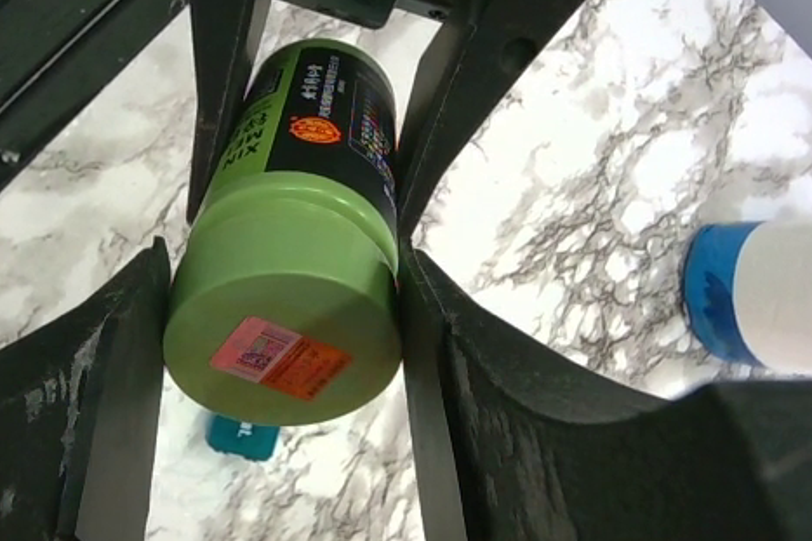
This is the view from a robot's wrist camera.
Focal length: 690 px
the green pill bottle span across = 4.5 cm
